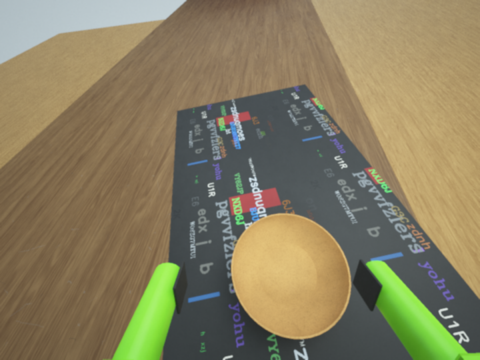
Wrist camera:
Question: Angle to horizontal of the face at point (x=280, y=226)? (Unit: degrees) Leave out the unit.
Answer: 43

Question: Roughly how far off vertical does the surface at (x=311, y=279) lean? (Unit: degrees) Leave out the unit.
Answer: 90

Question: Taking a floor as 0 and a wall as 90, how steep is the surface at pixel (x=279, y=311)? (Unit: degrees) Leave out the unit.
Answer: 33

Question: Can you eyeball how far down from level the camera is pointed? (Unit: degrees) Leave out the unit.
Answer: 52

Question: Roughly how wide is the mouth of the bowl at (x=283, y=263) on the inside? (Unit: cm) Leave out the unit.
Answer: 10.5

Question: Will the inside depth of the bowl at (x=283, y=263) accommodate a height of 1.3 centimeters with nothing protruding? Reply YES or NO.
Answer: YES

